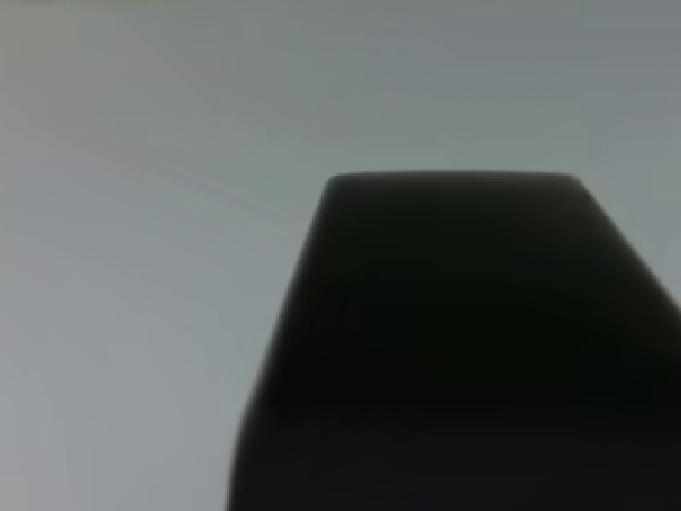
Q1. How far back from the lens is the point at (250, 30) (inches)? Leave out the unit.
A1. 13.2

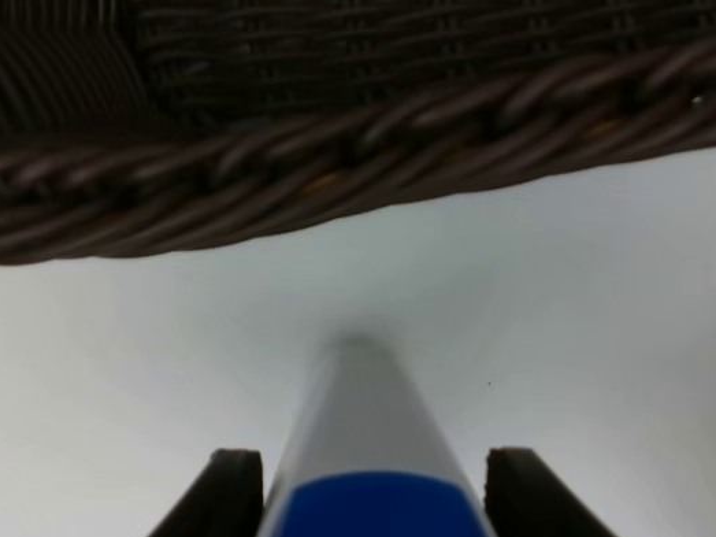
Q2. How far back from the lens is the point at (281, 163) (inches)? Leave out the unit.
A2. 4.5

